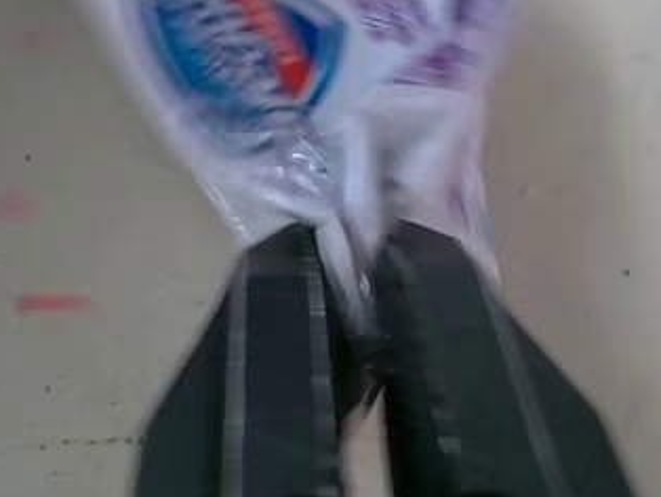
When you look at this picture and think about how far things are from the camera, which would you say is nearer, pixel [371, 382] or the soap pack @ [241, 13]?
pixel [371, 382]

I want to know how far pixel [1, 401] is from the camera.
11.4 cm

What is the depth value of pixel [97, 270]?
12.4 cm

